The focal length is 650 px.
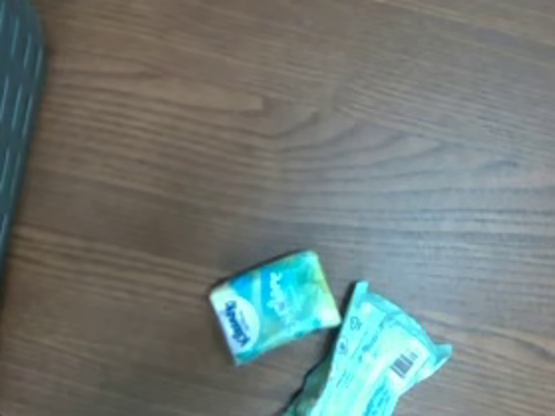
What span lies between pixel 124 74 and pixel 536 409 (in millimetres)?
371

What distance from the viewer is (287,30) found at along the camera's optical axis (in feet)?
1.517

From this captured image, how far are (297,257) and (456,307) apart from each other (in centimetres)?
12.1

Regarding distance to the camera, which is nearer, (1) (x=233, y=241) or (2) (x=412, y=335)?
(2) (x=412, y=335)

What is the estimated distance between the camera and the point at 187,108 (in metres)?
0.459

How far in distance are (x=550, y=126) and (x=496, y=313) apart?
0.465 feet

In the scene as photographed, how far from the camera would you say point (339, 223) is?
0.450 m

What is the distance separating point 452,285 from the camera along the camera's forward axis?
445 millimetres

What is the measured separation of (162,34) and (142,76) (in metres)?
0.032

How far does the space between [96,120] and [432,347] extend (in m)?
0.275

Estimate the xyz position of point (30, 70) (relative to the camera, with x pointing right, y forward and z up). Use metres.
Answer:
(-0.153, 0.429, 0.086)

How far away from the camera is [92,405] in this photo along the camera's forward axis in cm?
44.6

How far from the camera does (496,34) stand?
459 mm

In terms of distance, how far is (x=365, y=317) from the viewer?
0.424 metres

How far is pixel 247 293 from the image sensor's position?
42.0 centimetres

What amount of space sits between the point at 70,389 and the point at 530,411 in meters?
0.316

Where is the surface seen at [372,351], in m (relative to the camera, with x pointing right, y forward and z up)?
(0.063, 0.417, -0.094)

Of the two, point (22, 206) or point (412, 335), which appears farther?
point (22, 206)

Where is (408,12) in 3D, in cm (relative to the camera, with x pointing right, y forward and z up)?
(9.6, 46.1, 14.1)

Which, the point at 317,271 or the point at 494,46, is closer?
the point at 317,271

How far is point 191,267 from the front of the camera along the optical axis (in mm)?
451
